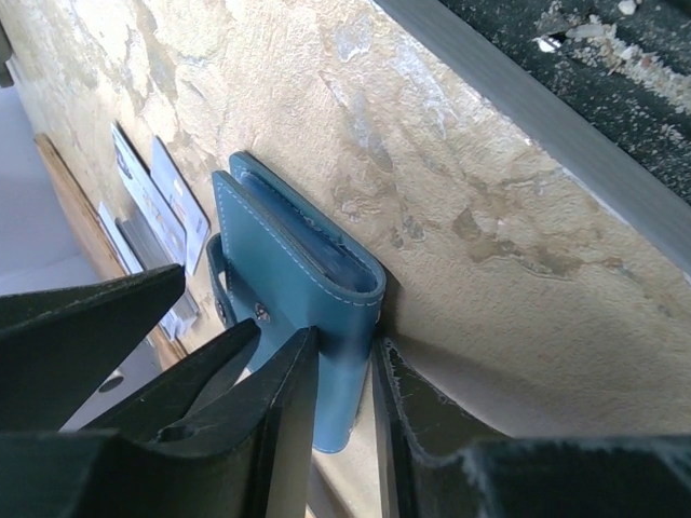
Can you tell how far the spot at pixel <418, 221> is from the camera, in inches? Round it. 4
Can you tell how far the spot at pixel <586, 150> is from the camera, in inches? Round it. 3
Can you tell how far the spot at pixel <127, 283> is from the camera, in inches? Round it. 6
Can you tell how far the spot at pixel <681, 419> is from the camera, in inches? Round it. 3
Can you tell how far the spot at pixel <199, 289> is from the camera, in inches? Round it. 12
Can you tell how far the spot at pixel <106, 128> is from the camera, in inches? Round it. 12
